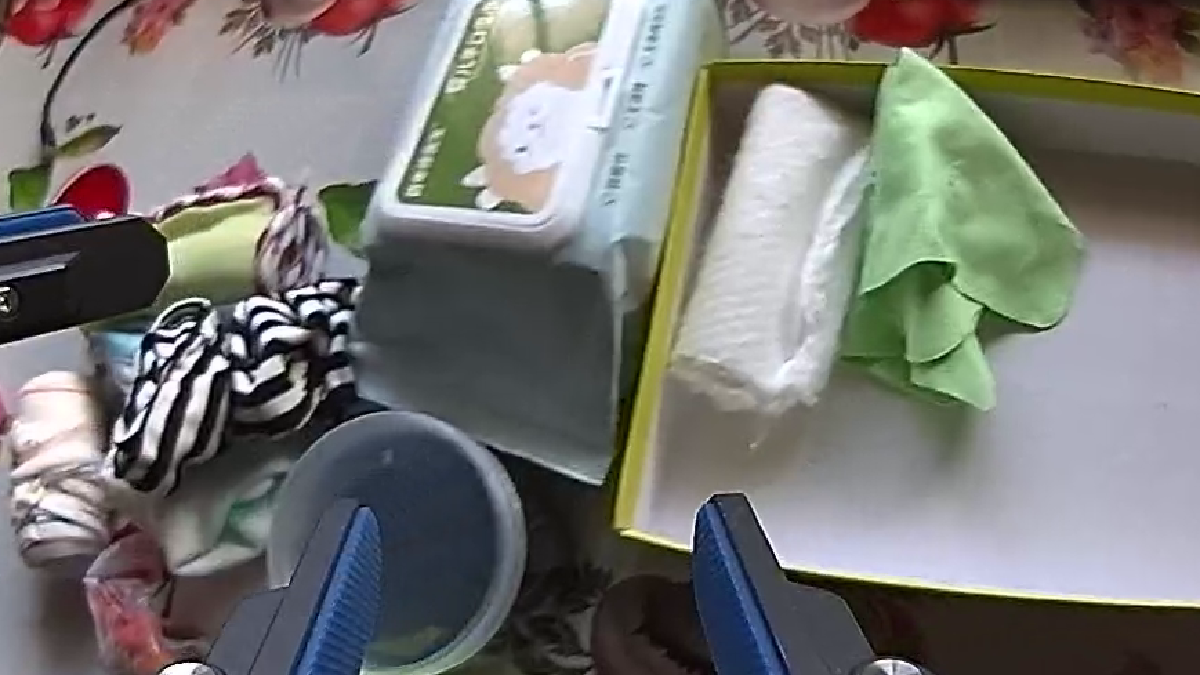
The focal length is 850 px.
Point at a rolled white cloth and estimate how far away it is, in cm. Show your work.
Location: (758, 260)
Opposite edges: (710, 233), (849, 278)
Apparent span = sqrt((849 - 710)^2 + (278 - 233)^2) = 146 px
Physical span ≈ 4.3 cm
Depth = focal length * physical span / apparent span = 850 * 4.3 / 146 = 25.0 cm
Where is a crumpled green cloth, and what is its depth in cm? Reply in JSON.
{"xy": [945, 246], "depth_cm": 21.0}
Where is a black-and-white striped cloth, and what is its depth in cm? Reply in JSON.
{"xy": [243, 377], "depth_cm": 23.9}
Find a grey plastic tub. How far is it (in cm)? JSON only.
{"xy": [409, 536], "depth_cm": 20.9}
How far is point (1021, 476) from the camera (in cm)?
21.1
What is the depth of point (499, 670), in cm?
24.4
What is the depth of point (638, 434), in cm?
22.6
